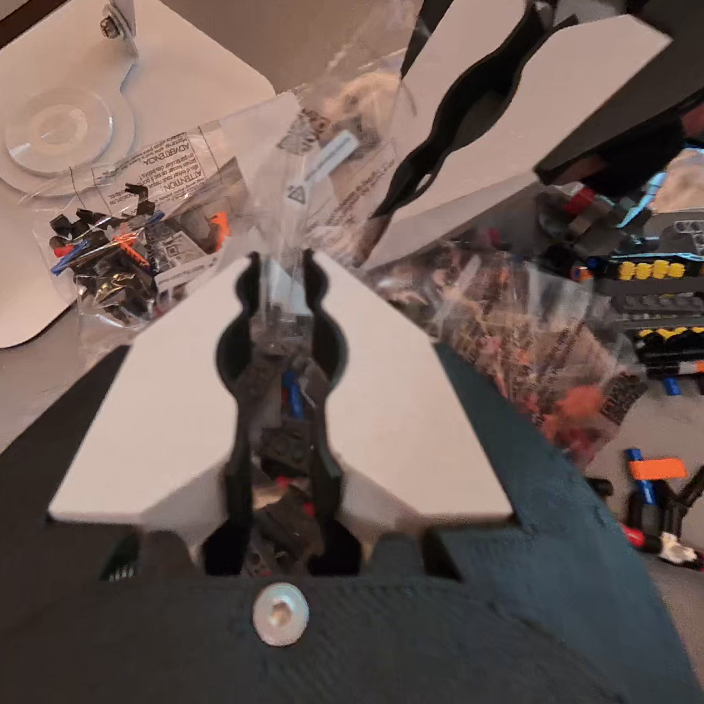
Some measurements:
estimated depth of the point at <311, 567>:
18.5cm
est. distance the point at <218, 478> to the point at <311, 567>:
13.3cm
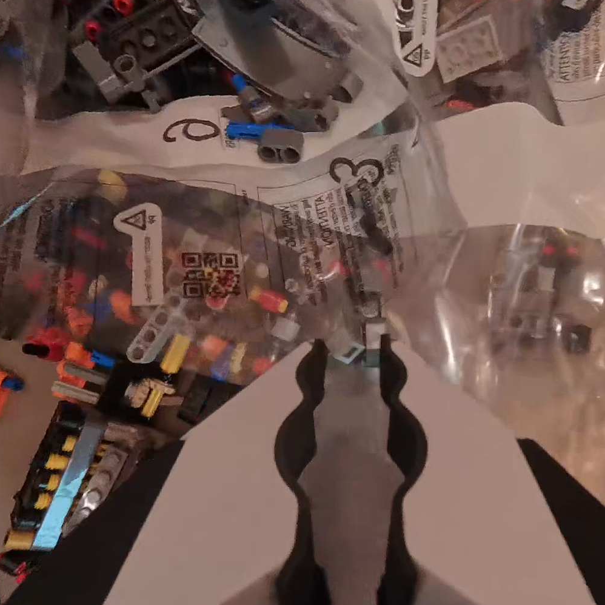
estimated depth of the point at <65, 591>:
6.4cm
est. distance the point at <17, 464> to the point at <465, 149>:
22.3cm
